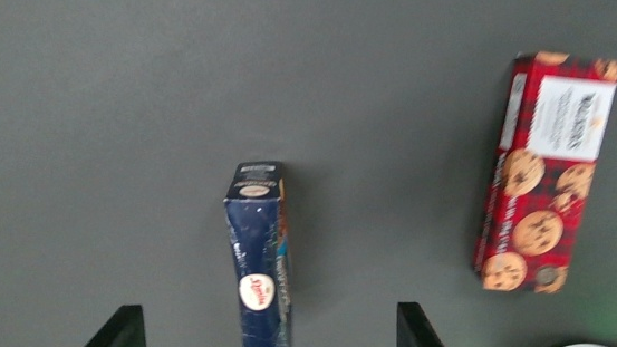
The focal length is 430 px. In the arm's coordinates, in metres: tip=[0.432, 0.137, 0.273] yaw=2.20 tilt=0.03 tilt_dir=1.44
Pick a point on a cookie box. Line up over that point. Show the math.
Cookie box: at (259, 264)
Where the gripper would land: (276, 190)
Offset right in the image: about -0.013 m
Offset up in the image: about -0.052 m
Image right, in the arm's axes = (cos(yaw), sin(yaw)) = (cos(2.20), sin(2.20)) = (-0.589, 0.808)
Image up, in the arm's axes = (-sin(yaw), cos(yaw)) = (-0.808, -0.589)
Move = offset right * image right + offset up * image up = -0.013 * (-0.589, 0.808) + (-0.052) * (-0.808, -0.589) = (0.050, 0.020) m
New position = tip + move = (0.432, 0.137) + (0.050, 0.020) = (0.482, 0.157) m
Distance to move = sqrt(0.050^2 + 0.020^2) = 0.054 m
Lined up to begin with (within 0.02 m)? 0.054 >= 0.02, so no
